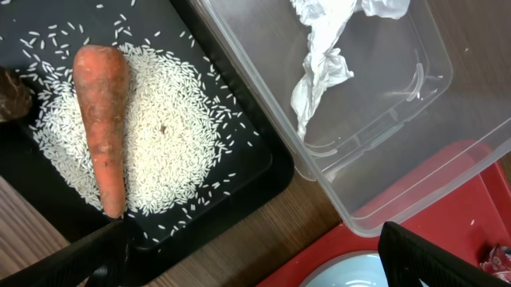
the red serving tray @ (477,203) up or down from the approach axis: Down.
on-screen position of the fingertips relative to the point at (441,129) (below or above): Below.
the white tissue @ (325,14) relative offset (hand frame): 2.2 inches to the right / 2.9 inches up / 6.2 inches forward.
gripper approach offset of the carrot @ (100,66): 4.7 inches.
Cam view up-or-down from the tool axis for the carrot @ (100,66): Up.
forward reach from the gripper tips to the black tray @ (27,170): 4.4 inches.
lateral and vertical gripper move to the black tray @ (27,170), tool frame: 7.5 inches to the left / 1.7 inches down.
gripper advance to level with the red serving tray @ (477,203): 6.8 inches.
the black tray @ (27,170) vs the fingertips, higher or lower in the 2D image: Higher.
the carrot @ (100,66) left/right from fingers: 4.4 inches to the left.
